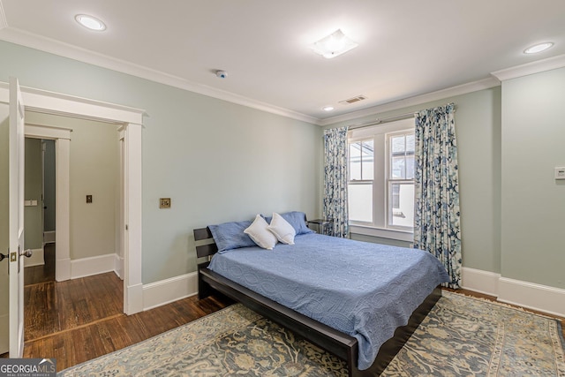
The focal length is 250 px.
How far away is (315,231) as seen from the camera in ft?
16.2

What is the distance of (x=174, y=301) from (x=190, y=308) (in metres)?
0.31

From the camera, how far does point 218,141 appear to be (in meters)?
3.54

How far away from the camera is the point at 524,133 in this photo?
9.39 ft

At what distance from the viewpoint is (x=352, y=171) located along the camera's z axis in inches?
186

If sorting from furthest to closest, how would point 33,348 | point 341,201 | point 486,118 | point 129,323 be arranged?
1. point 341,201
2. point 486,118
3. point 129,323
4. point 33,348

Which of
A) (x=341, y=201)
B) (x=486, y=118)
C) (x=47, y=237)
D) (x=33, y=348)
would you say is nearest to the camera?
(x=33, y=348)

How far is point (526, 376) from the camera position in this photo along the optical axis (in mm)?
1803

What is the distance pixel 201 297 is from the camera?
10.3 ft

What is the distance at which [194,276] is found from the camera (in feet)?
10.9

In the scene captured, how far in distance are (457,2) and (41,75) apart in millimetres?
3511

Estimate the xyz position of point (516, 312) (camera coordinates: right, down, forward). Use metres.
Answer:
(2.50, 1.33, 2.69)

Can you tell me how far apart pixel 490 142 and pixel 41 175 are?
740 centimetres

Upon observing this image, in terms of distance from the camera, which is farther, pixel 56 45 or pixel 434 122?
pixel 434 122

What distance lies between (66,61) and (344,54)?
2.70 meters

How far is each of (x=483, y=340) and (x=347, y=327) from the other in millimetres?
1459

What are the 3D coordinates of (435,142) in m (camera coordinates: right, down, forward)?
(2.17, -0.65, 3.56)

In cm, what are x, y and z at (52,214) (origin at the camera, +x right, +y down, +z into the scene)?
(-581, 67, 635)

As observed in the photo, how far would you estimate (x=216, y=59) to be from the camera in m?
2.65

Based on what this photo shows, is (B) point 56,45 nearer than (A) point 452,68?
Yes

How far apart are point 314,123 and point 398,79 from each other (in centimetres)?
202

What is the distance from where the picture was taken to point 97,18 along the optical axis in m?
1.98

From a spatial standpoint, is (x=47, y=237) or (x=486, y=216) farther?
(x=47, y=237)
